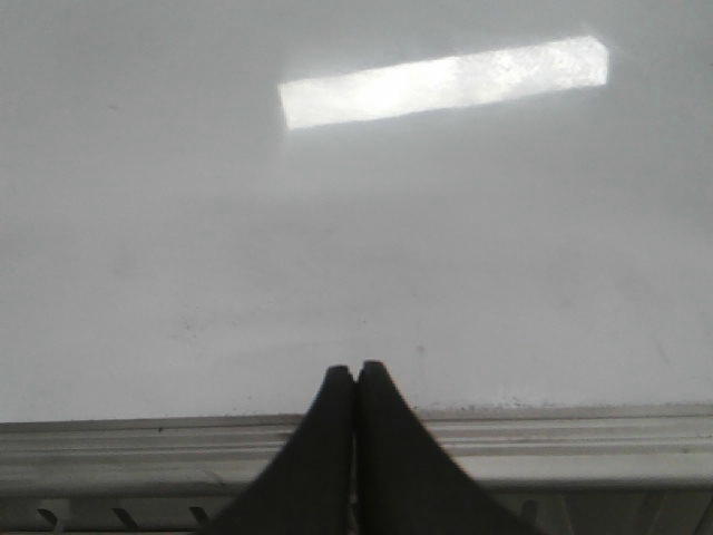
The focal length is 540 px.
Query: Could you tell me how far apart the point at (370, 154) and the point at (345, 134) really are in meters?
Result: 0.010 metres
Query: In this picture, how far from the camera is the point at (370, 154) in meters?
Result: 0.164 metres
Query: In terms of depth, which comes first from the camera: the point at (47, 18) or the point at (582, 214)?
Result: the point at (582, 214)
